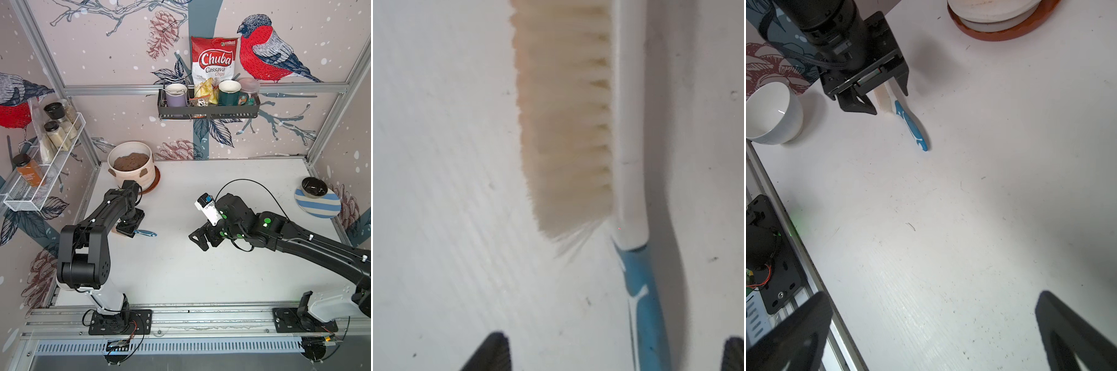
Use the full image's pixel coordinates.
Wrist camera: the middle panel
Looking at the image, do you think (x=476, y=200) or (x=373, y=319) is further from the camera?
(x=373, y=319)

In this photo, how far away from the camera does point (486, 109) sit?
124 millimetres

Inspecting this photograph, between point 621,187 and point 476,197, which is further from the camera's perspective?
point 476,197

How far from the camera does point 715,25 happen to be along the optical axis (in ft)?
0.347

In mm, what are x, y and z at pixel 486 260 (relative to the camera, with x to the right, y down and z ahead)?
(-25, 26, 150)

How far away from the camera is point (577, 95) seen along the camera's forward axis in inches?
3.62

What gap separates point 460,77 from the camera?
121 millimetres

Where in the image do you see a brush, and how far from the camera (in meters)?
(629,49), 0.087 meters

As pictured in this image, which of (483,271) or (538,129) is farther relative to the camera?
(483,271)

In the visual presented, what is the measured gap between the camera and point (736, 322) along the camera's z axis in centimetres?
15.3

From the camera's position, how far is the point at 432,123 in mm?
128

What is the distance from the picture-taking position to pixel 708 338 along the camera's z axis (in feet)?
0.518

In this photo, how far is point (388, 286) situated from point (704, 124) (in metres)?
0.131

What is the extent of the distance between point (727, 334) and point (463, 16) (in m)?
0.154

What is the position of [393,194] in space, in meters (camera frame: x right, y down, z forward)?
(-0.056, 0.002, 0.141)

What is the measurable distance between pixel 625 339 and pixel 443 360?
0.076 meters

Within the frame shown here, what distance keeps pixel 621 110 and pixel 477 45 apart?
0.172 ft

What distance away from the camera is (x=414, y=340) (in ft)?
0.554
